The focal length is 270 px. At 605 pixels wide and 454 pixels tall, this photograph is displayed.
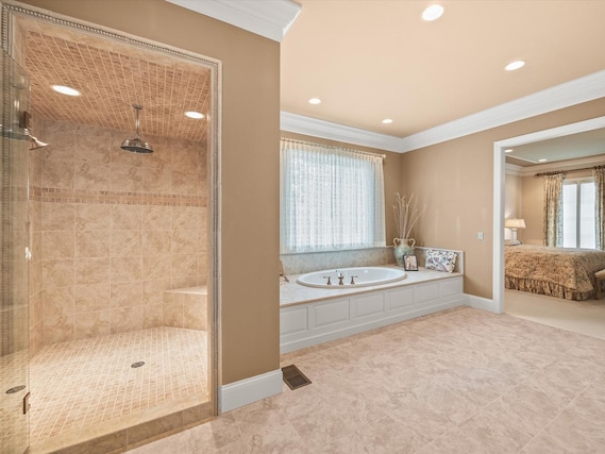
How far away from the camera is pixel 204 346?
2773 mm

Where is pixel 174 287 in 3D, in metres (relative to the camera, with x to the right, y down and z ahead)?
(-1.52, 0.73, 3.38)

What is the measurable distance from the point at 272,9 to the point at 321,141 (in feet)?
7.89

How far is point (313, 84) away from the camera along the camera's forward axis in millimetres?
2964

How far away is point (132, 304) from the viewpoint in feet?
10.3

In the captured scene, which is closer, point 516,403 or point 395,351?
point 516,403

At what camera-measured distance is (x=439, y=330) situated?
10.1 feet

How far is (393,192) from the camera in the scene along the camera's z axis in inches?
192

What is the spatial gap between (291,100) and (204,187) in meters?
1.54

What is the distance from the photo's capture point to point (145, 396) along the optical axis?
1.96 meters

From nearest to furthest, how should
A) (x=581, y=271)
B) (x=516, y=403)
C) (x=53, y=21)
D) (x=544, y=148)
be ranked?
1. (x=53, y=21)
2. (x=516, y=403)
3. (x=581, y=271)
4. (x=544, y=148)

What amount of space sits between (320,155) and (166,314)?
2896 millimetres

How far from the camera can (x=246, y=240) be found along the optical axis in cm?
189

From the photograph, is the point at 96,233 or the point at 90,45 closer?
the point at 90,45

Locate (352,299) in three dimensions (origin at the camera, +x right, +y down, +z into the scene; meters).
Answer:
(0.57, 0.80, 3.02)

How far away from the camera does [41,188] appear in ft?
9.20

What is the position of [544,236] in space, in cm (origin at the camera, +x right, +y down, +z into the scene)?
(639, 25, 689)

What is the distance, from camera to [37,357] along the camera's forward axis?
253cm

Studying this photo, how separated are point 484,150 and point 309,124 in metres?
2.49

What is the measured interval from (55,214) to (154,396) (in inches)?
83.4

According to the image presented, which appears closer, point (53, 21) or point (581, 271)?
point (53, 21)

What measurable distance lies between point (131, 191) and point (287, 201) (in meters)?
1.82

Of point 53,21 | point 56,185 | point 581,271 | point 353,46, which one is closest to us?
point 53,21
